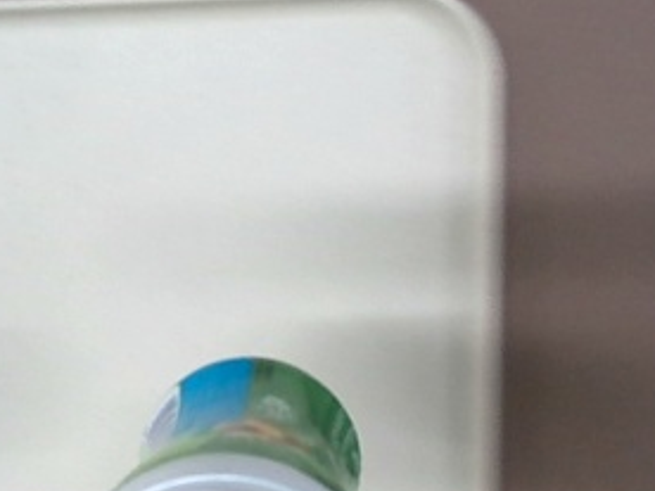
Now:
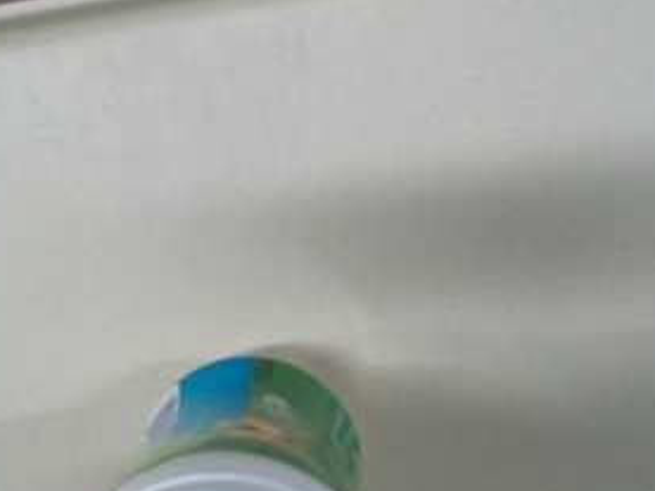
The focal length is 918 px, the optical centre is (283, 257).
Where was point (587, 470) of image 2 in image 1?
hidden
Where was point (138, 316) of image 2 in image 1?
out of view
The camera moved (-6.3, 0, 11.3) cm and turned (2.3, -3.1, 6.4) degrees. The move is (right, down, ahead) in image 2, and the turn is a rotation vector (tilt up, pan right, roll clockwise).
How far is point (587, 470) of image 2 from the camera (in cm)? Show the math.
Match in image 1: hidden, so can't triangulate
Estimated depth ≈ 24.0 cm
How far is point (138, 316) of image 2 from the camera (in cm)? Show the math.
Match in image 1: out of view, so can't triangulate
Estimated depth ≈ 23.9 cm
